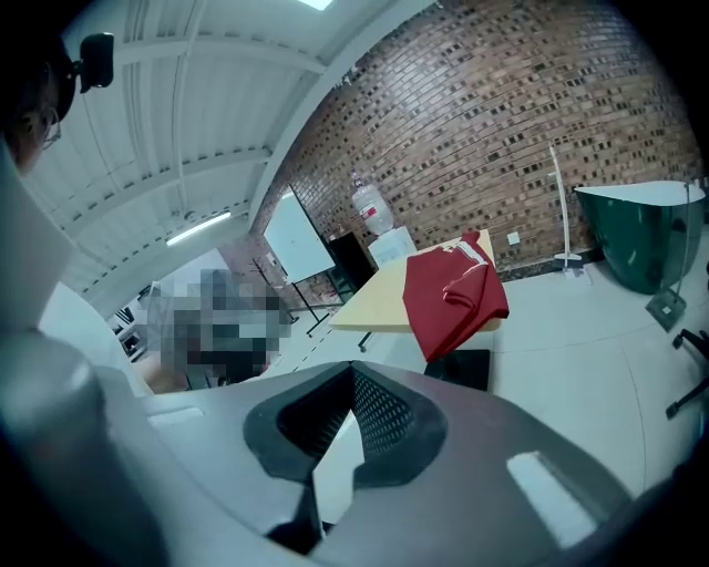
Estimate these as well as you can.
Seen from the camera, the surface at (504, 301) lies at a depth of 249 millimetres.
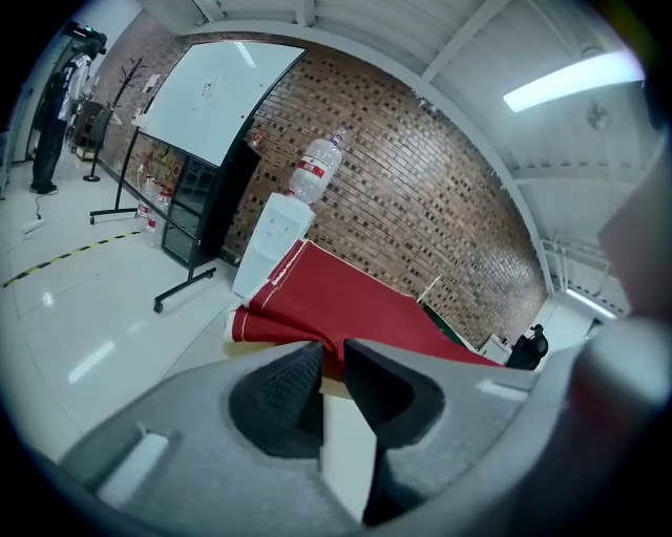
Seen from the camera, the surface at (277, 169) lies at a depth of 1199 millimetres.
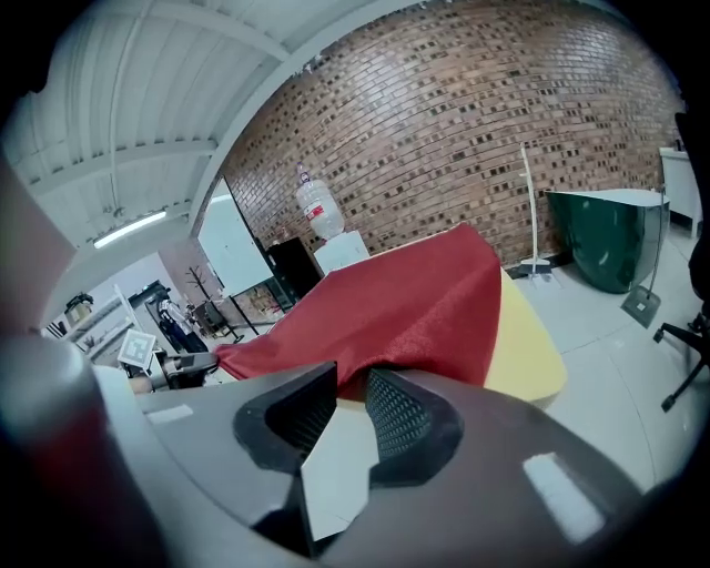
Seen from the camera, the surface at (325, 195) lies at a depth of 1129 millimetres.
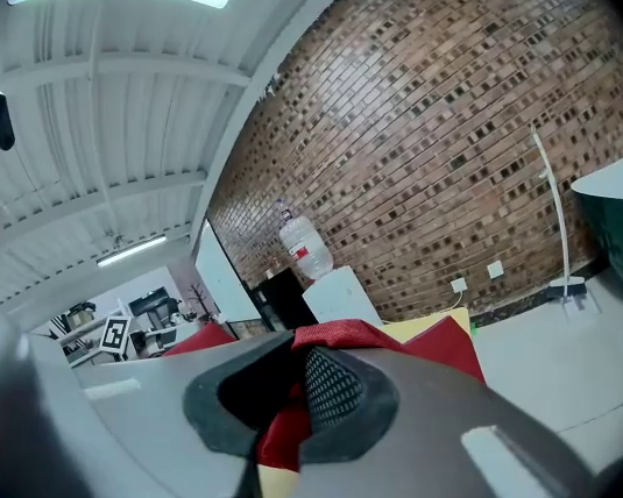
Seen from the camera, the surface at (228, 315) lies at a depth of 1832 millimetres.
